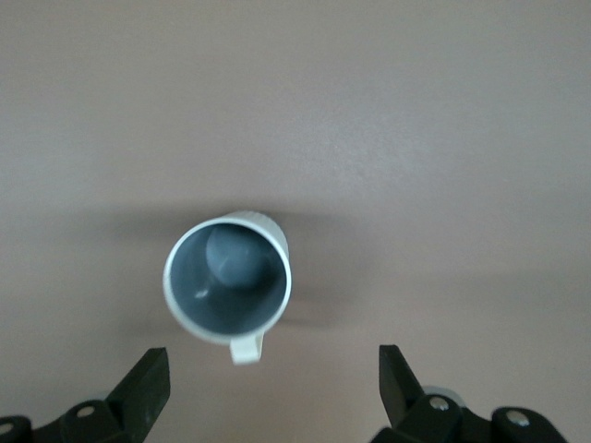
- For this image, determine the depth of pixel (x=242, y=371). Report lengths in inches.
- 13.5 inches.
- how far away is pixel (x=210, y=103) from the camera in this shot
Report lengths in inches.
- 12.2 inches.
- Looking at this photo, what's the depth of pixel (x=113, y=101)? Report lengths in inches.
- 12.2 inches.
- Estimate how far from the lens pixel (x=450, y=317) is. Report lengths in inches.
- 13.2 inches.
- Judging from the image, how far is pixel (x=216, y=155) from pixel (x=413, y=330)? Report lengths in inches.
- 9.6 inches.
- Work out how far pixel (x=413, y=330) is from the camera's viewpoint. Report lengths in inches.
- 13.3 inches.
